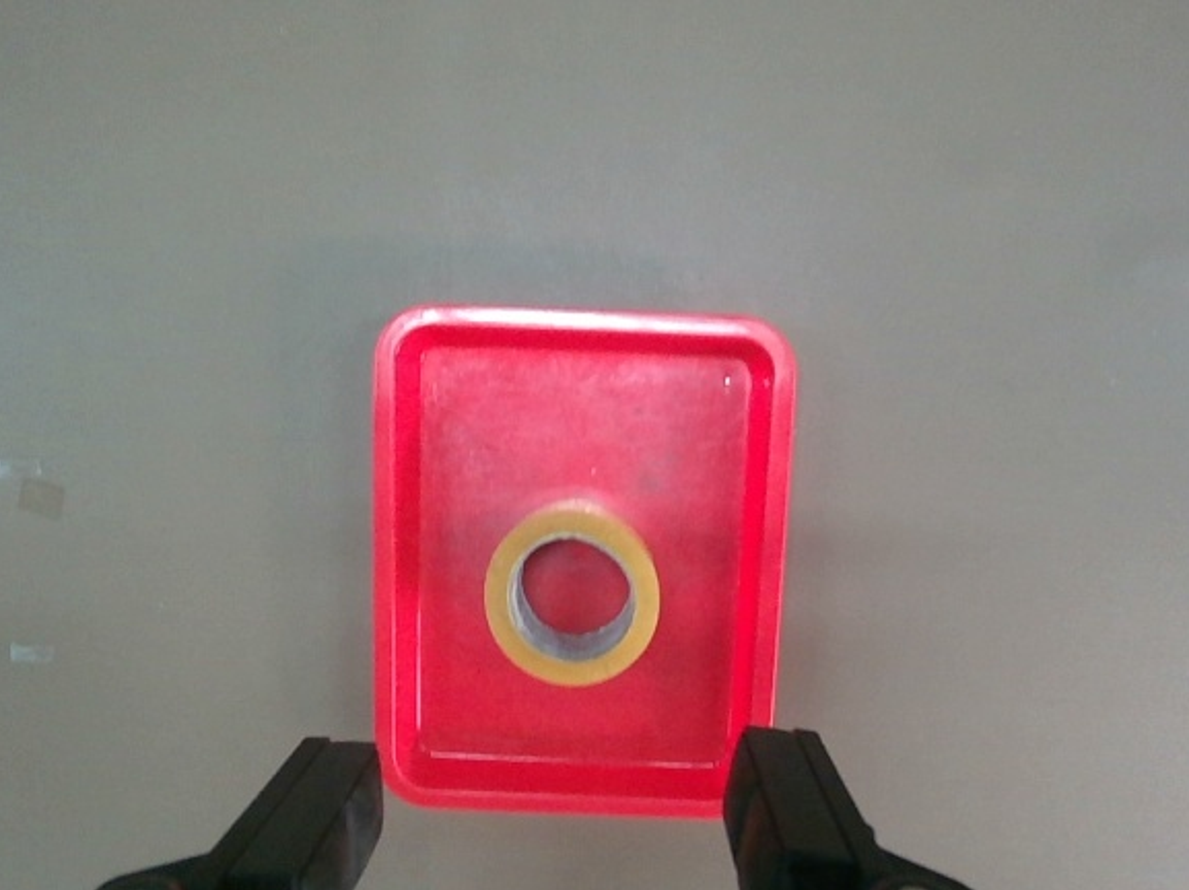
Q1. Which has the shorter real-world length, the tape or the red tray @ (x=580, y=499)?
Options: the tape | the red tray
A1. the tape

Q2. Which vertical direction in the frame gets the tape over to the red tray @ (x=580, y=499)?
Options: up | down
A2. up

